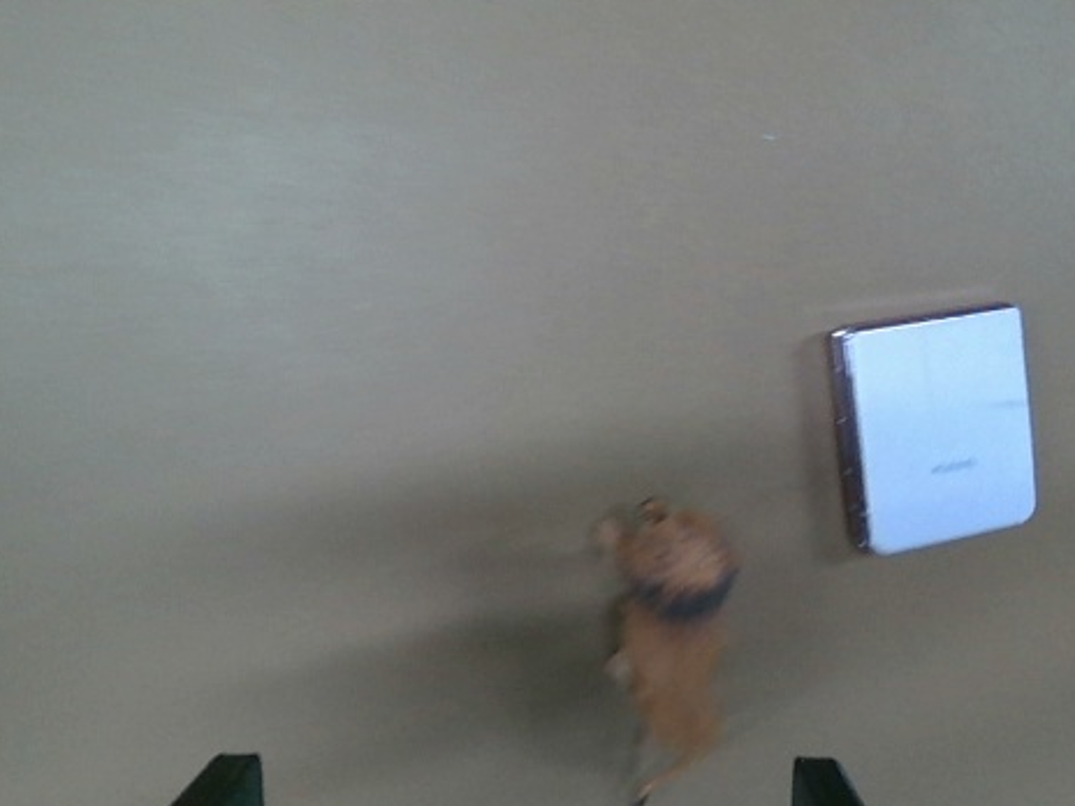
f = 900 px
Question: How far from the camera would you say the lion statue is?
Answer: Approx. 29.3 cm

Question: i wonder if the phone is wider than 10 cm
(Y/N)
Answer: N

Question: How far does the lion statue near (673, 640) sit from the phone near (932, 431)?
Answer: Approx. 12.7 cm

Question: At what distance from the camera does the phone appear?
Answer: Approx. 33.2 cm

